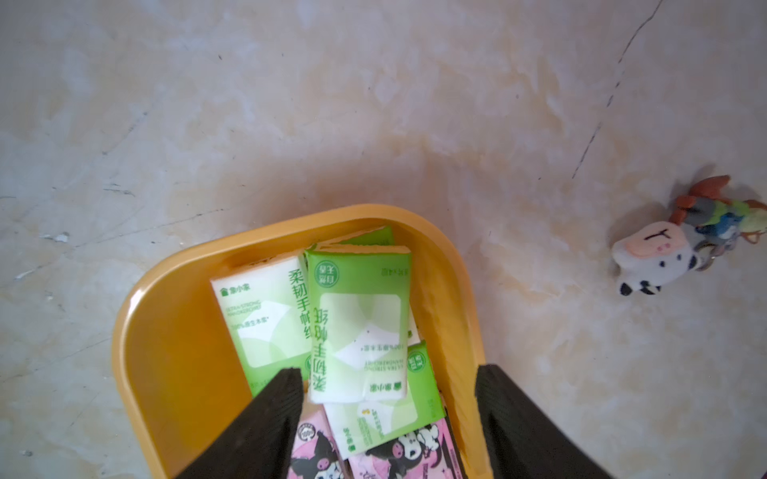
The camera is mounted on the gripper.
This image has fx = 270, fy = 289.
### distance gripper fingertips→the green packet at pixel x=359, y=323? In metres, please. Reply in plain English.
Straight-line range from the fingertips to the green packet at pixel x=359, y=323: 0.040 metres.

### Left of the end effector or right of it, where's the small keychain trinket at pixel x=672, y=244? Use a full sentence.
Relative to the end effector, the small keychain trinket at pixel x=672, y=244 falls on the right.

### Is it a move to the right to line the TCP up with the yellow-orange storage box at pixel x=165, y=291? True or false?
False.

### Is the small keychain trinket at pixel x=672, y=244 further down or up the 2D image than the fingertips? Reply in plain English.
The small keychain trinket at pixel x=672, y=244 is further up in the 2D image.

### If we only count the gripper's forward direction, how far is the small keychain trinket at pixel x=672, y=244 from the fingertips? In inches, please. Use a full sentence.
The along-axis distance from the fingertips to the small keychain trinket at pixel x=672, y=244 works out to 4.1 inches.

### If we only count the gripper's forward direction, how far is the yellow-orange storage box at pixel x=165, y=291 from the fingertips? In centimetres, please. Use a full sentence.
Along the tool axis, the yellow-orange storage box at pixel x=165, y=291 sits beyond the tool tip by 3.6 centimetres.

